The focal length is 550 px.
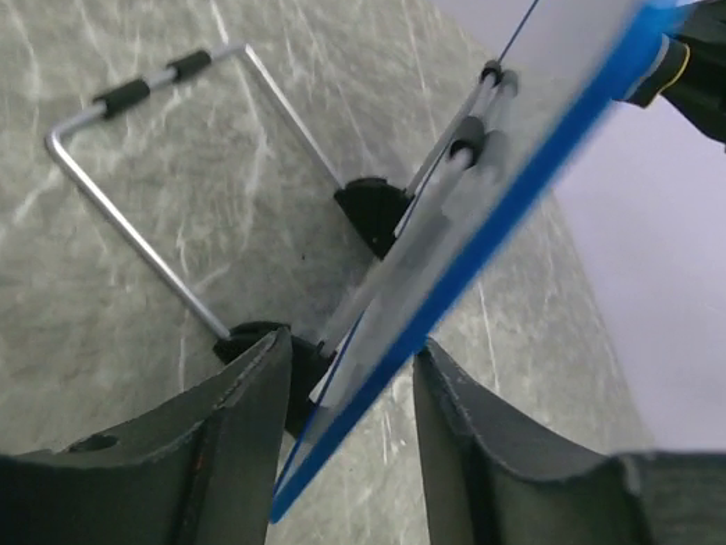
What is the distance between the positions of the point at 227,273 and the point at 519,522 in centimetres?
22.6

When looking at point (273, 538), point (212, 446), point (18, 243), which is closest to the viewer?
point (212, 446)

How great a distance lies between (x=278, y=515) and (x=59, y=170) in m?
0.15

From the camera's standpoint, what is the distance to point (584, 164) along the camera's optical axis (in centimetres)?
85.8

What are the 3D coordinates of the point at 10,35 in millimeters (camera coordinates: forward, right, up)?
(215, -138, 93)

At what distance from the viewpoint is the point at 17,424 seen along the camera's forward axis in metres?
0.17

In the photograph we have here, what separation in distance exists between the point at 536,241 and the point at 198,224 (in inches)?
20.02

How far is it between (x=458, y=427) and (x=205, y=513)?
39 millimetres

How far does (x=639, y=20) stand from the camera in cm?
7.5

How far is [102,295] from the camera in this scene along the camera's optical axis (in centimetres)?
20.6

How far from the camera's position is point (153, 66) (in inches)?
10.59

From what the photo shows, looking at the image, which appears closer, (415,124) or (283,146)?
(283,146)

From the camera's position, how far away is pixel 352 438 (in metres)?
0.29

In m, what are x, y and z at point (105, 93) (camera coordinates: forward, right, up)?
(0.236, -0.111, 0.077)

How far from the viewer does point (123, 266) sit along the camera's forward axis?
0.711 ft

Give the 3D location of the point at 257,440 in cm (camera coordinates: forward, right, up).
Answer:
(11.2, -2.2, -3.4)

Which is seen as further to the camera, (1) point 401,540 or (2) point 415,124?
(2) point 415,124

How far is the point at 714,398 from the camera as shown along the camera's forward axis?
769 mm

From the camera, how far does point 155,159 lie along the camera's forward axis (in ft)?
0.82

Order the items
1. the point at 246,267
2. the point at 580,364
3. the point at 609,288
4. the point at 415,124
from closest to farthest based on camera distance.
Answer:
the point at 246,267 < the point at 415,124 < the point at 580,364 < the point at 609,288

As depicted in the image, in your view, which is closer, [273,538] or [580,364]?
[273,538]

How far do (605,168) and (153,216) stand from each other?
2.543 feet

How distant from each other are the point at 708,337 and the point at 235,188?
29.82 inches
